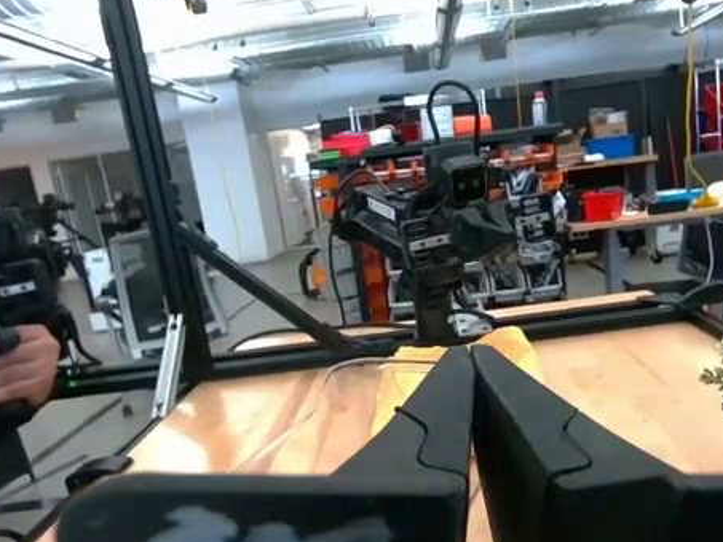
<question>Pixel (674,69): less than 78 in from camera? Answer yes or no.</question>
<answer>No.</answer>
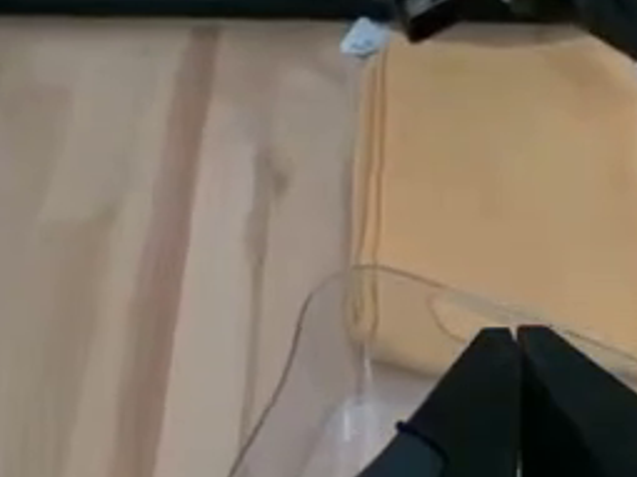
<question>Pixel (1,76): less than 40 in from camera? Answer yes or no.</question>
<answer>Yes.</answer>
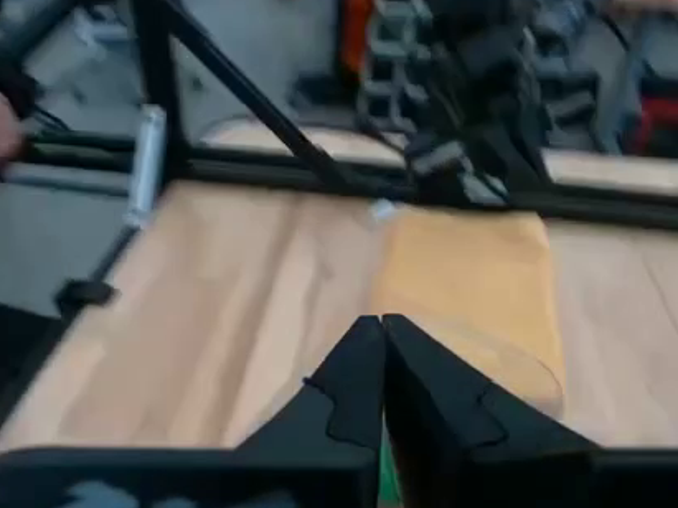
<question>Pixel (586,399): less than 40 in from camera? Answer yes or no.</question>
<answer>Yes.</answer>
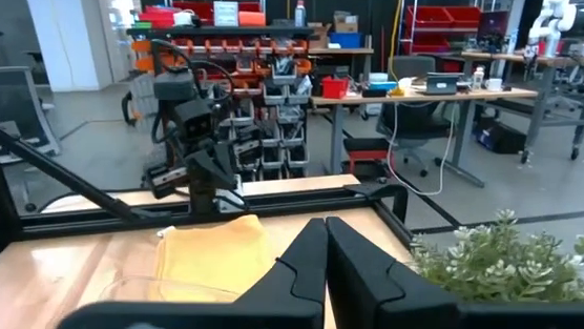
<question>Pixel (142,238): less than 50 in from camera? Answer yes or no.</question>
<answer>Yes.</answer>
